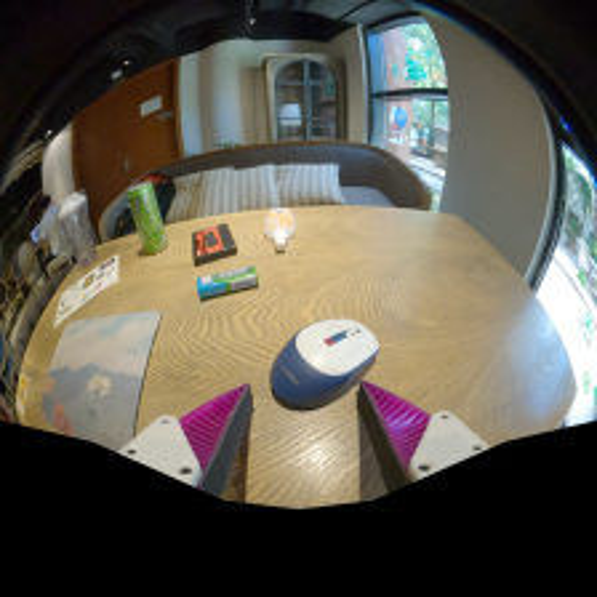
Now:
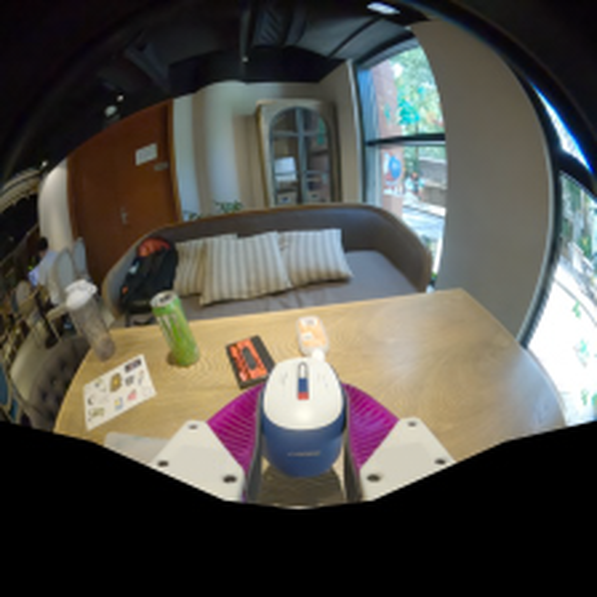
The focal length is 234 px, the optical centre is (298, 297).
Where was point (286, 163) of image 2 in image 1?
[291, 109]
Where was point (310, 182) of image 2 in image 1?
[315, 128]
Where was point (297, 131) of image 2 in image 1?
[303, 81]
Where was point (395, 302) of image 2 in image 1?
[379, 210]
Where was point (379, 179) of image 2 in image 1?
[385, 128]
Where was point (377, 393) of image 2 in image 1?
[340, 272]
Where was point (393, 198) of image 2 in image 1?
[398, 147]
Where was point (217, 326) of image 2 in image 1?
[191, 224]
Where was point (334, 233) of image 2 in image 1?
[331, 167]
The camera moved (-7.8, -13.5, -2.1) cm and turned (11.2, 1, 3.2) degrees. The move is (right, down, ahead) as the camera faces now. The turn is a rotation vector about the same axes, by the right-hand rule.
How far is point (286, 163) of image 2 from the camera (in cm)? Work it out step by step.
In image 1: (291, 109)
Lens distortion: too large to triangulate
Estimated depth ≈ 217.4 cm
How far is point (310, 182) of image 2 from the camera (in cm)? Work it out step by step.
In image 1: (315, 128)
Lens distortion: too large to triangulate
Estimated depth ≈ 244.0 cm
